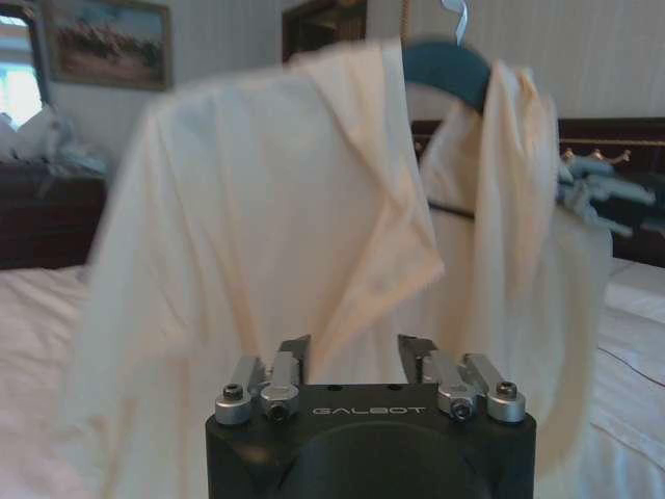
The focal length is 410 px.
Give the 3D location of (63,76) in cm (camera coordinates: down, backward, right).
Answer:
(-119.6, -270.6, -180.7)

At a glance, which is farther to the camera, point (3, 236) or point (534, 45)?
point (3, 236)

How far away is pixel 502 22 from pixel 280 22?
6.914ft

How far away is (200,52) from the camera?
3131 mm

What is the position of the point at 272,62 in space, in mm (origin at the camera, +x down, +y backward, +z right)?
(-1681, -3555, -540)

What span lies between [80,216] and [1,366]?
1857mm

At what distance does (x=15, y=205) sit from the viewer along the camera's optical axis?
2.21 m

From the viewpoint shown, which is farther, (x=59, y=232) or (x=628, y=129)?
(x=59, y=232)

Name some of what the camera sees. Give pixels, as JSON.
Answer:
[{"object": "fabric", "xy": [282, 208]}]

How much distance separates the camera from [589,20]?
5.485 feet

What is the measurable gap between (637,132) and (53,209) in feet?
9.46

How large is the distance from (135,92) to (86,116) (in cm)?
37.8

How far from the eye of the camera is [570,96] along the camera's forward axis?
1767 mm

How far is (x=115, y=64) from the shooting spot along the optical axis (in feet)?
9.32

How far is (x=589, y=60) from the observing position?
5.559 feet

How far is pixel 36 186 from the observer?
226.1cm

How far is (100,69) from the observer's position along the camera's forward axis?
279.8cm
